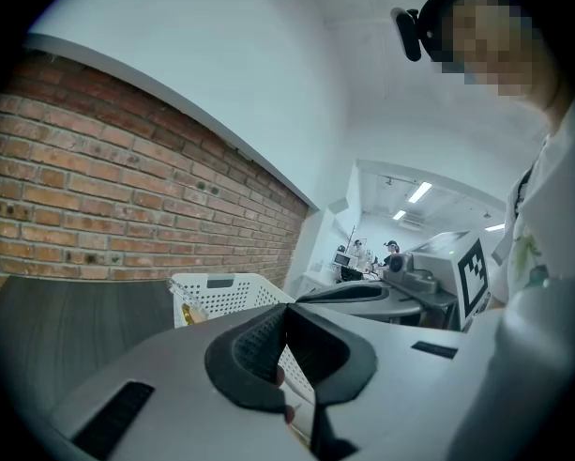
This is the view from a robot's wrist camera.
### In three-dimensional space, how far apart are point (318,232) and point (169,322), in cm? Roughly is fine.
About 140 centimetres.

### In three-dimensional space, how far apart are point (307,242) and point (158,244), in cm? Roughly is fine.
About 131 centimetres.

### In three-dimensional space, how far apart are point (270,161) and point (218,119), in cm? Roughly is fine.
About 33 centimetres.

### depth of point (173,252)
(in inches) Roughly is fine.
About 20 inches.

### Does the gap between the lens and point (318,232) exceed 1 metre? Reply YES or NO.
YES.

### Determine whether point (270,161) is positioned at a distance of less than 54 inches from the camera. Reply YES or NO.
YES.

